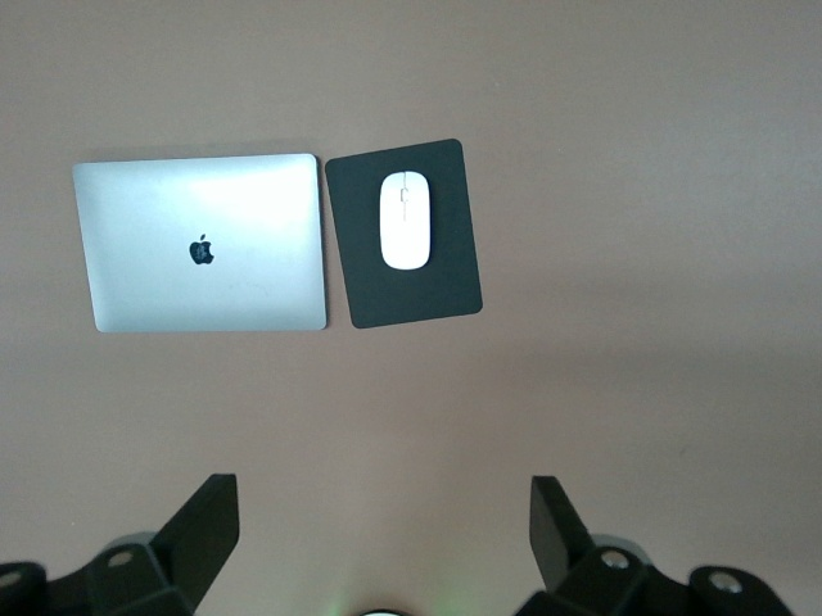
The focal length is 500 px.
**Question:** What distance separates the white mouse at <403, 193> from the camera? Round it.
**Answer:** Looking through the camera, the white mouse at <403, 193> is about 57 centimeters away.

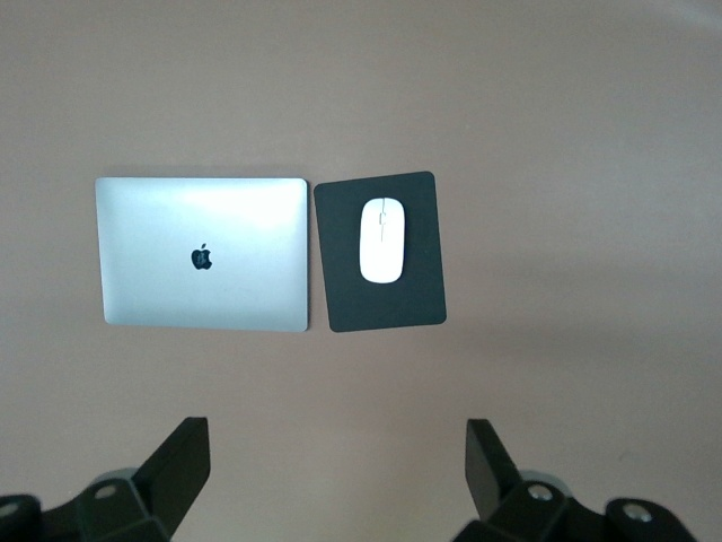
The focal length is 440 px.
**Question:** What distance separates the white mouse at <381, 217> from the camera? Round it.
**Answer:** Looking through the camera, the white mouse at <381, 217> is about 57 centimeters away.

